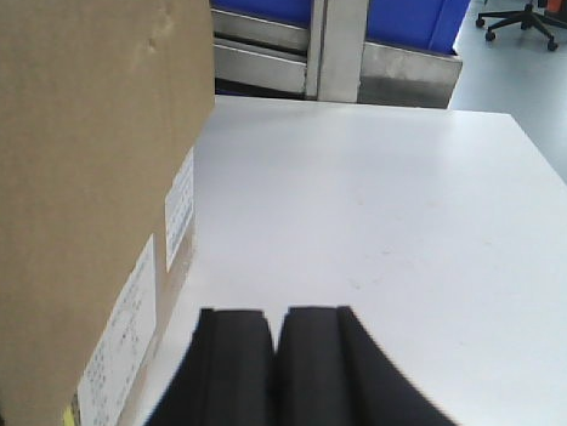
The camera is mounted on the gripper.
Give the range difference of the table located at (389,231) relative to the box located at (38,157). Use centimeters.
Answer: ~33 cm.
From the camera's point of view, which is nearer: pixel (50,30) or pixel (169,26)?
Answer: Pixel (50,30).
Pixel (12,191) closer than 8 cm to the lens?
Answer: No.
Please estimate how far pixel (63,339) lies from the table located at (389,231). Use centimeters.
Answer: ~34 cm.
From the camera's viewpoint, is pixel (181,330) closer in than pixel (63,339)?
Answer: No.
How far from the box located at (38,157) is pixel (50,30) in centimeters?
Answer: ~3 cm.
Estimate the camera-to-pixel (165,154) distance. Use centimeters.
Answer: ~28 cm.
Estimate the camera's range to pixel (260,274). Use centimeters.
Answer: ~42 cm.
